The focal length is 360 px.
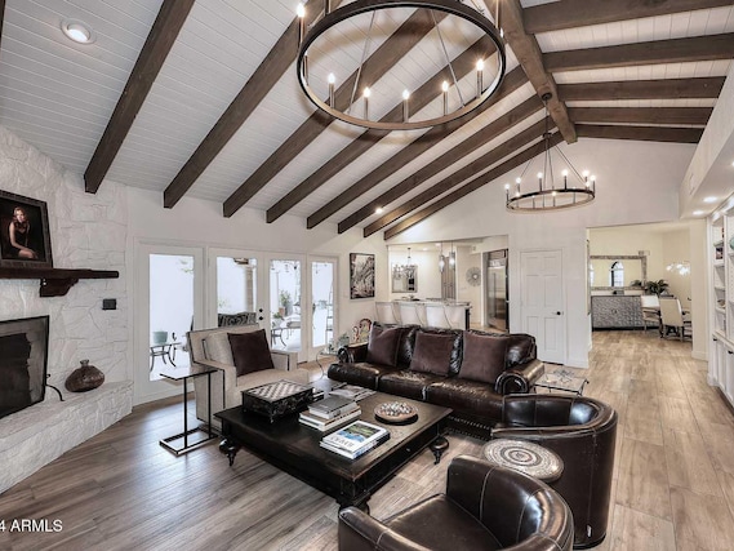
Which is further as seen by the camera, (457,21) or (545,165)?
(545,165)

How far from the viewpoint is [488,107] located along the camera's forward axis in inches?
173

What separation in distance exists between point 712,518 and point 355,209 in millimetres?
6072

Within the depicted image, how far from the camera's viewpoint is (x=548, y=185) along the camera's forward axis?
6222 mm

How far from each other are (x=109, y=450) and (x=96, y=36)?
3364mm

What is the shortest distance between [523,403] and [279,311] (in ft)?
15.2

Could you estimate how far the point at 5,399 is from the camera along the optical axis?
312cm

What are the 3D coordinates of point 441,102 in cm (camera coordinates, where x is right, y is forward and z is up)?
(91, 426, 209)

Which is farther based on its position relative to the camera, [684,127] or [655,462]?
[684,127]

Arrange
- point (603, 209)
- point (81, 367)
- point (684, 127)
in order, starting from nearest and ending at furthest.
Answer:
point (81, 367) < point (684, 127) < point (603, 209)

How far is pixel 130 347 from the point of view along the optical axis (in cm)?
451

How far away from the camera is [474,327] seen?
9708 millimetres

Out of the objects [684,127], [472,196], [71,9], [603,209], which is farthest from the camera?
[472,196]

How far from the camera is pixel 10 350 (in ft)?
10.6

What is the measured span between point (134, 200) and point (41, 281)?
144 centimetres

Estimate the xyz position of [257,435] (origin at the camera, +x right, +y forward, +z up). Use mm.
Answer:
(-768, 2550, -1127)

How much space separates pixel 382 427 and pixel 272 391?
0.99 meters

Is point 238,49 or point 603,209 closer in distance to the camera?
point 238,49

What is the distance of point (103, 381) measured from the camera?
401 cm

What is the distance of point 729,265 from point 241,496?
5.33 metres

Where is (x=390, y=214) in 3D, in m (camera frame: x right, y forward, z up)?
(0.50, 7.48, 1.28)

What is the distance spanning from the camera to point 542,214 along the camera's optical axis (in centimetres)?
632

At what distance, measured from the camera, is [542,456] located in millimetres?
1803
